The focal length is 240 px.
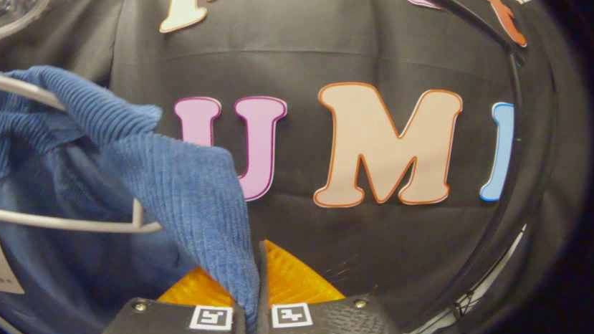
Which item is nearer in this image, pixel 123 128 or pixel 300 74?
pixel 123 128

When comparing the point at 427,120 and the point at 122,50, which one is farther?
the point at 122,50

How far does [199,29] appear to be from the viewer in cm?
50.2

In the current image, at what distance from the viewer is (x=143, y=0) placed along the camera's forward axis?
495 millimetres

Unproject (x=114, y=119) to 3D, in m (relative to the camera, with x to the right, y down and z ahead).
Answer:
(-0.090, -0.026, 0.085)

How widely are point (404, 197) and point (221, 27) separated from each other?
2.263 feet

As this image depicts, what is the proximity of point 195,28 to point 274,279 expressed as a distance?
0.71 meters

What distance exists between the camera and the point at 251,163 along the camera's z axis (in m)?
0.54

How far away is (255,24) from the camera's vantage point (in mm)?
482

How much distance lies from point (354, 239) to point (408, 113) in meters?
0.36

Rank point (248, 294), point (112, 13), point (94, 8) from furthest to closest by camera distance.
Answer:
point (112, 13)
point (94, 8)
point (248, 294)

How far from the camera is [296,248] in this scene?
22.30 inches

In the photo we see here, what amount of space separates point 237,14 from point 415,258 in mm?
910

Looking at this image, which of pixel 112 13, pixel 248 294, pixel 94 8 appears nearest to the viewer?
pixel 248 294

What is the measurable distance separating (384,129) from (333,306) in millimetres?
466

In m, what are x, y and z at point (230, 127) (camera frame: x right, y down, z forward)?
(-0.162, -0.111, 0.538)

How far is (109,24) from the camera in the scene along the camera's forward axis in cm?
46.8

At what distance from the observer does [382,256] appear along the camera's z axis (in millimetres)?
548

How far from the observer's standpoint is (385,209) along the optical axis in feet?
1.73

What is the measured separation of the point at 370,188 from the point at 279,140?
0.25 m

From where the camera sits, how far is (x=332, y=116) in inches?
19.45

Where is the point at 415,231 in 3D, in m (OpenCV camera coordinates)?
(0.320, 0.192, 0.528)

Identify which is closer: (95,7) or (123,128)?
(123,128)
